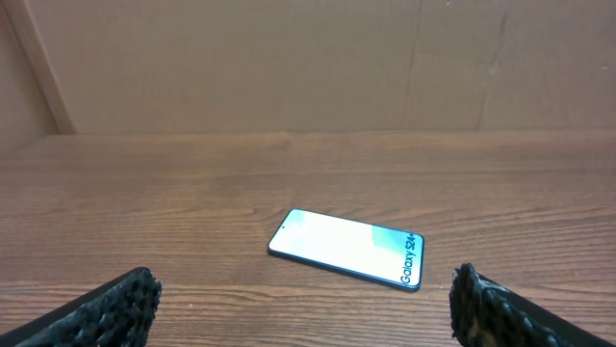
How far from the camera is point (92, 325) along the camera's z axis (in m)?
0.070

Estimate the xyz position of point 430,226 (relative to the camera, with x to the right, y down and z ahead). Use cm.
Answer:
(14.3, 6.2, 36.6)

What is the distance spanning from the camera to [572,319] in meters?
0.261

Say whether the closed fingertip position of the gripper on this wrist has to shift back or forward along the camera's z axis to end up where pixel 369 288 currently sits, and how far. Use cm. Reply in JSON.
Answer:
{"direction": "forward", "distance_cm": 19.9}

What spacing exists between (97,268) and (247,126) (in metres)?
0.371

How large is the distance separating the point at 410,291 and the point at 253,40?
0.470m

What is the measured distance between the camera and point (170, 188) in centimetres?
45.4

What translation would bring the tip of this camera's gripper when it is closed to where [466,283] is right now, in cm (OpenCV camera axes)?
(4.7, -0.2, -0.5)

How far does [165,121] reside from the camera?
62.6 centimetres

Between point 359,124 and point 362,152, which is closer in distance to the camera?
point 362,152

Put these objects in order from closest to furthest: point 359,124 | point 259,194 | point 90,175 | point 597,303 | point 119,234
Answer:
point 597,303, point 119,234, point 259,194, point 90,175, point 359,124

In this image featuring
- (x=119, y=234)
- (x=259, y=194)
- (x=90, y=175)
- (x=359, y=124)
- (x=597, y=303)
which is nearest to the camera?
(x=597, y=303)

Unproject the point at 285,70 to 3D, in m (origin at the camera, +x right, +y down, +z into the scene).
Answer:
(-0.043, -0.188, 0.571)

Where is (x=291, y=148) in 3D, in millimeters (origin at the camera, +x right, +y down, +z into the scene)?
(-31, -44, 554)

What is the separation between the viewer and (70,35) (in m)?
0.552

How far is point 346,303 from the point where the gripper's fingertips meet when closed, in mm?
206

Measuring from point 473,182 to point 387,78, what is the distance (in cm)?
24.3

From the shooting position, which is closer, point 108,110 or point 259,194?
point 259,194

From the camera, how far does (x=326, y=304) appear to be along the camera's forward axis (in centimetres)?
28.1

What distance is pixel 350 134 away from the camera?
60.2 centimetres

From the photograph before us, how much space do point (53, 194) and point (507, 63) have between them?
2.511ft

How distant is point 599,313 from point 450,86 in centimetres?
41.9

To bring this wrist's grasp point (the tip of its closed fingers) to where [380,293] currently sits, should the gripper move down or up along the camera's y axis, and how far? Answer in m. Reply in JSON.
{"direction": "down", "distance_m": 0.077}

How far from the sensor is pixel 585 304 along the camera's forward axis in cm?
27.3

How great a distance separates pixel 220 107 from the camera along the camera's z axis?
23.94 inches

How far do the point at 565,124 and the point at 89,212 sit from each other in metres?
0.826

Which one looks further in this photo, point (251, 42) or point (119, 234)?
point (251, 42)
